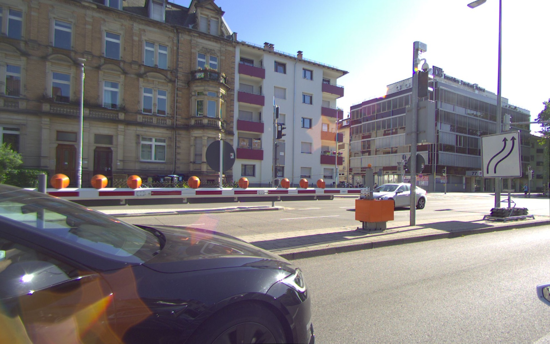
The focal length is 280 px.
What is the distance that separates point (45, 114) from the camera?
20639 mm

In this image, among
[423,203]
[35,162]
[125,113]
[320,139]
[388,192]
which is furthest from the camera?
[320,139]

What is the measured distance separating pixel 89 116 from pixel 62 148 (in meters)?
3.08

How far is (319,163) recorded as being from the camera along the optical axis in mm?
33510

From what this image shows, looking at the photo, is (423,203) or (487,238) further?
(423,203)

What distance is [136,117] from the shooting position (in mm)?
23916

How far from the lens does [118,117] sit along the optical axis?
22939mm

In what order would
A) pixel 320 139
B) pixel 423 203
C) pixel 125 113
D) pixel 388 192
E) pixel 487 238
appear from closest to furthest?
pixel 487 238, pixel 388 192, pixel 423 203, pixel 125 113, pixel 320 139

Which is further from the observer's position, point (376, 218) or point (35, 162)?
point (35, 162)

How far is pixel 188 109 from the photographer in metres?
25.8

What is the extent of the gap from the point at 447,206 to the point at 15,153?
85.1 ft

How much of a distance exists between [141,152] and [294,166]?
1553 cm

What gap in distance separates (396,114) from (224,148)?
1391 inches

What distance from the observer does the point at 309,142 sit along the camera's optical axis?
33.0m

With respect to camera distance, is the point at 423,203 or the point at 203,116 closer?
the point at 423,203

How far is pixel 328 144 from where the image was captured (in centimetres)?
3572

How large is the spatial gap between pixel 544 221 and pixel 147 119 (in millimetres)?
25990

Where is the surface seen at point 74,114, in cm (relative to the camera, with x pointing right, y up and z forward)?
(-1538, 431, 2134)

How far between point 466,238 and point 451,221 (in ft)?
6.26

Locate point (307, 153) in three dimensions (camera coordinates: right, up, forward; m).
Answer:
(3.49, 2.32, 32.51)

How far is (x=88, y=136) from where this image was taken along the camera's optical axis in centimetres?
2221

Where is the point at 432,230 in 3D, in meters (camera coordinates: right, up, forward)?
(3.98, -1.40, 7.23)

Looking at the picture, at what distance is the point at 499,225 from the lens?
886 cm
